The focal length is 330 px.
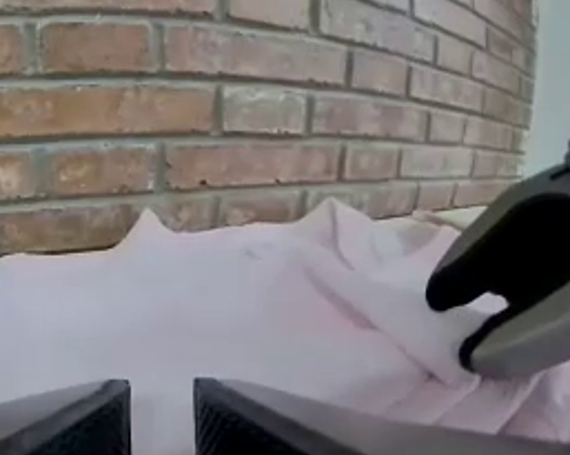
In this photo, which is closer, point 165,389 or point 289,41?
point 165,389

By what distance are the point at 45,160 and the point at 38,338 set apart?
0.566ft

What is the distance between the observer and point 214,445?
90mm

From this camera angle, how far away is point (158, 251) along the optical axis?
0.281m

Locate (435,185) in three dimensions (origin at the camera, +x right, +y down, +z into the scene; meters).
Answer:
(0.262, -0.070, 0.599)

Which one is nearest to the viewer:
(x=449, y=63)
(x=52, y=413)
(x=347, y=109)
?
(x=52, y=413)

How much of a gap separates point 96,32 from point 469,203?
71.0cm

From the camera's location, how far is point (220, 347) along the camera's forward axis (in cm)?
20.9

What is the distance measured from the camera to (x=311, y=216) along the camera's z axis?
1.346 ft

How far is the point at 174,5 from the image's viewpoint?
273mm

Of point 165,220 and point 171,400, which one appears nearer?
point 171,400

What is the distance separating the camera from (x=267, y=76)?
354 mm

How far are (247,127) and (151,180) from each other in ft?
0.393

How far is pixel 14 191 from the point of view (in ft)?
0.779

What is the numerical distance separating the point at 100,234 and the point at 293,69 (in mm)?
281

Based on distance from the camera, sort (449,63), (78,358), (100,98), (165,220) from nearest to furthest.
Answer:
(78,358)
(100,98)
(165,220)
(449,63)

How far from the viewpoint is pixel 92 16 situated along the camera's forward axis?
23.3 centimetres

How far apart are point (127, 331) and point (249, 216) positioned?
22.7cm

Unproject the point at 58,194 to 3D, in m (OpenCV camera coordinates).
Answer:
(-0.209, -0.032, 0.264)

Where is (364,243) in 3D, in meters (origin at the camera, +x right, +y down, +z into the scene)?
(0.085, 0.016, 0.375)

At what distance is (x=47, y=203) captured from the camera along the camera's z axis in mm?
260

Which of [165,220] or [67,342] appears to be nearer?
[67,342]
